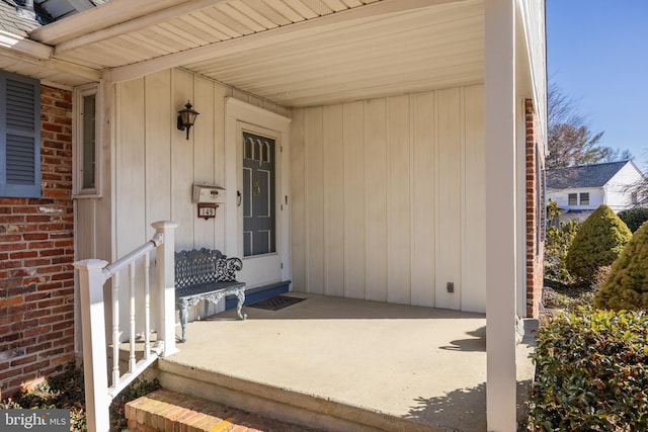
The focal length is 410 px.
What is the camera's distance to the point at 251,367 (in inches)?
112

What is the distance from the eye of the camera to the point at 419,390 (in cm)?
252

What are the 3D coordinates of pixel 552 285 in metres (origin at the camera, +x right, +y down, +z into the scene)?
(4.11, 1.26, 7.32)

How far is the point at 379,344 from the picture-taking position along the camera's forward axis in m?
3.41

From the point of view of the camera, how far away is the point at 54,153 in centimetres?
342

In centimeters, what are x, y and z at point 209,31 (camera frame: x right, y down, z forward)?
(-75, -120, 265)

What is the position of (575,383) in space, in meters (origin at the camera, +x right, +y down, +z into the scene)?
(1.27, 0.85, 2.05)

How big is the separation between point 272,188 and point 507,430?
12.9 feet

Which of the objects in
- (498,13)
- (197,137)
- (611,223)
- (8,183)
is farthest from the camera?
(611,223)

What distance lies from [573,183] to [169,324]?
22.8 m

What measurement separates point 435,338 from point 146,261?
2.47 metres

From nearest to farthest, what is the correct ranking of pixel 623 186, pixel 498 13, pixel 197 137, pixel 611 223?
pixel 498 13 → pixel 197 137 → pixel 611 223 → pixel 623 186

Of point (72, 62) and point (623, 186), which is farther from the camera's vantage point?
point (623, 186)

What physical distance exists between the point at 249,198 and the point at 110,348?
2226 millimetres

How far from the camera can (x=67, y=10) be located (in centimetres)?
337

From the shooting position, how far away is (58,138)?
3.45m

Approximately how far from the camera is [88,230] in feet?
11.4

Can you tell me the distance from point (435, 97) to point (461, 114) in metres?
0.36

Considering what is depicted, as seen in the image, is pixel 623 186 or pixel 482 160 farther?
pixel 623 186

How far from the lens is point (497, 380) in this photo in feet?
6.82

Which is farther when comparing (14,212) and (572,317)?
(14,212)

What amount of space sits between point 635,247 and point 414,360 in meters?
2.67

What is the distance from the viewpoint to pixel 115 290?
276 cm
